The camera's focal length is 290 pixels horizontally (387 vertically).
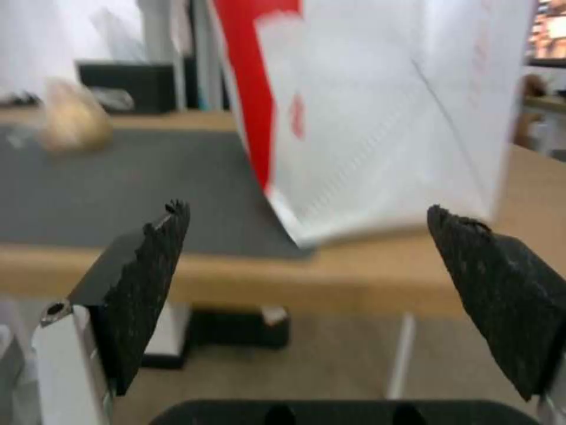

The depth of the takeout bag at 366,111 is 20.7 cm.
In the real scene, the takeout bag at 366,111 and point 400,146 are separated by 3.4 cm, point to point.
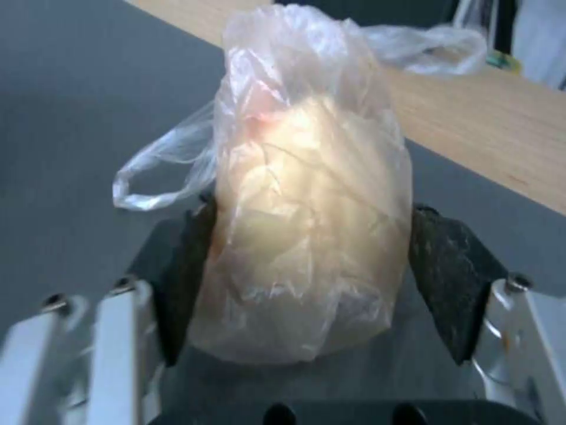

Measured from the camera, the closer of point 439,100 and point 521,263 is point 521,263.
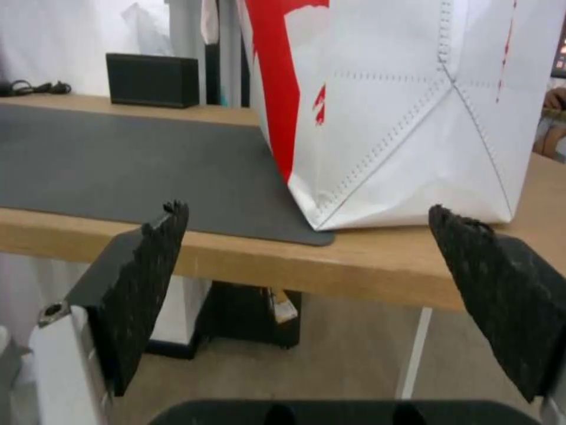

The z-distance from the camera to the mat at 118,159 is 38.3 cm.
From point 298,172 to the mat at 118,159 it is 27.6 cm.
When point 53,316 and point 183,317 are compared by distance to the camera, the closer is point 53,316.
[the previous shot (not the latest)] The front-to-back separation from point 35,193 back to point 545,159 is 9.9 cm.
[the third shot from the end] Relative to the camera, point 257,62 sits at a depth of 21.4 cm.
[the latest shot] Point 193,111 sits 73.9 cm from the camera.
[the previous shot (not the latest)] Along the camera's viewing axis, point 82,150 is 15.2 cm out.
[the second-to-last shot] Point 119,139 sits 16.2 cm from the camera.
